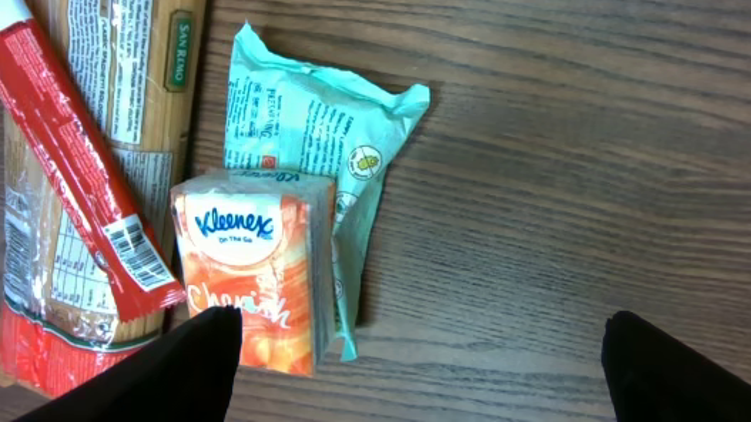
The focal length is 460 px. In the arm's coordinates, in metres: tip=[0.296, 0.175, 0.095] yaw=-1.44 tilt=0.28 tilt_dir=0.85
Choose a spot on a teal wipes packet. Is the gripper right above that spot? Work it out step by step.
Teal wipes packet: at (318, 123)
Spot straight below the gripper: (469, 193)
Gap right in the image ≈ -0.053 m
Gap up in the image ≈ 0.032 m
Image right, in the arm's axes = (cos(yaw), sin(yaw)) = (cos(-1.44), sin(-1.44)) = (0.130, -0.991)
Image up, in the arm's axes = (-sin(yaw), cos(yaw)) = (0.991, 0.130)
Move = gap right * image right + gap up * image up = -0.053 * (0.130, -0.991) + 0.032 * (0.991, 0.130) = (0.025, 0.057) m
Target = tip + move = (0.296, 0.175) + (0.025, 0.057) = (0.321, 0.232) m
Distance to move = sqrt(0.025^2 + 0.057^2) = 0.062 m
Lined up (within 0.02 m)? 0.062 >= 0.02, so no
